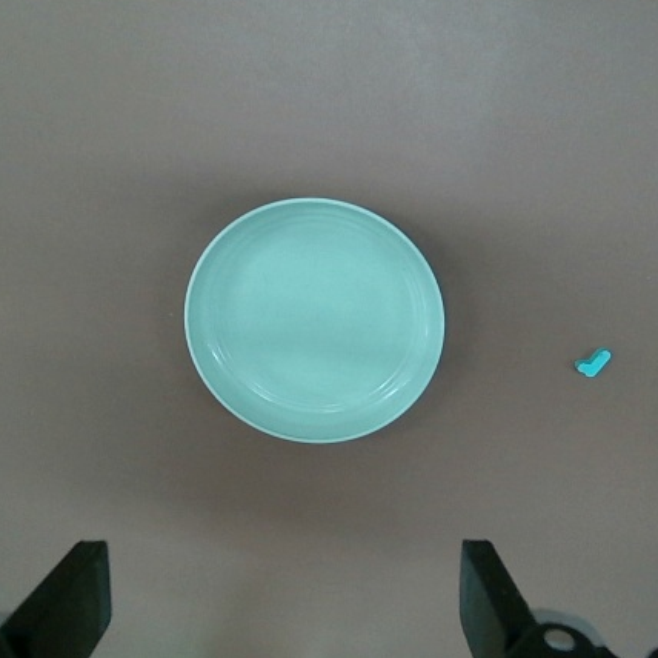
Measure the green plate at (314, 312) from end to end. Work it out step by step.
Physical span ≈ 19.5 cm
Edge pixels: (185, 320), (443, 320)
Span in pixels = 443 − 185 = 258 px
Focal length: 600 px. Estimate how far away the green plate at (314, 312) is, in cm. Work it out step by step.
Depth = focal length × physical span / span in pixels = 600 × 19.5 / 258 = 45.3 cm
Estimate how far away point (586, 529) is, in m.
0.522
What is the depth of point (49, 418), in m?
0.519
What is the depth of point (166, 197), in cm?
44.8
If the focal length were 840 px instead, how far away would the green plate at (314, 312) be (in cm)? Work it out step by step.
Depth = focal length × physical span / span in pixels = 840 × 19.5 / 258 = 63.5 cm
